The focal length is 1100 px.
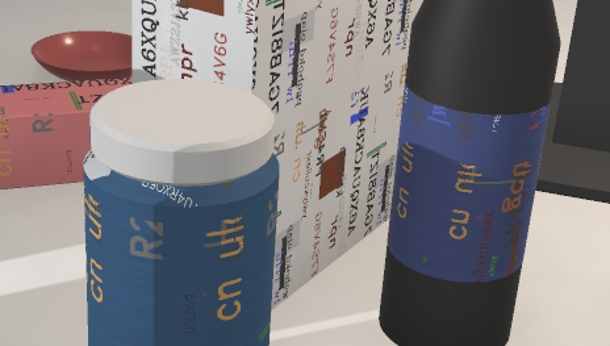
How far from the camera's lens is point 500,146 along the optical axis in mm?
430

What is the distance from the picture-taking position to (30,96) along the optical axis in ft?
1.976

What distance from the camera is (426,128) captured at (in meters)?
0.436

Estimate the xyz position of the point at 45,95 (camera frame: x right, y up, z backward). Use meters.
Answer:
(-0.141, 0.042, -0.605)

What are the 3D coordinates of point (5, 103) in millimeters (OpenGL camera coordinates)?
(-159, 37, -592)

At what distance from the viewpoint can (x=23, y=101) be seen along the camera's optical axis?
0.595 meters

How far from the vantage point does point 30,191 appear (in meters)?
0.593

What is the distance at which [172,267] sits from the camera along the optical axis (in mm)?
364

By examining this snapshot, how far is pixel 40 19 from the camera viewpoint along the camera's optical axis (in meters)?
0.857

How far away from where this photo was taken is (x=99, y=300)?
383 mm

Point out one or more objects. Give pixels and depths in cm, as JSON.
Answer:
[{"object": "jar", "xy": [179, 263], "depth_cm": 36.3}, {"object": "bowl", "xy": [86, 55], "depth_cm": 77.4}]
